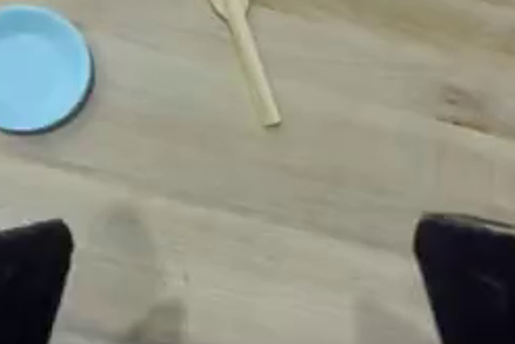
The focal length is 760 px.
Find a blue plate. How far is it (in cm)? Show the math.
Pixel: (21, 57)
Edges: (23, 7), (23, 132)
Span in pixels = 132 - 7 = 125 px
Physical span: about 7.7 cm
Depth = focal length * physical span / span in pixels = 760 * 7.7 / 125 = 46.8 cm
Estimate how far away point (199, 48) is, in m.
0.479
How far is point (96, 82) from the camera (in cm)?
46.6
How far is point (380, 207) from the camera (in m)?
0.472
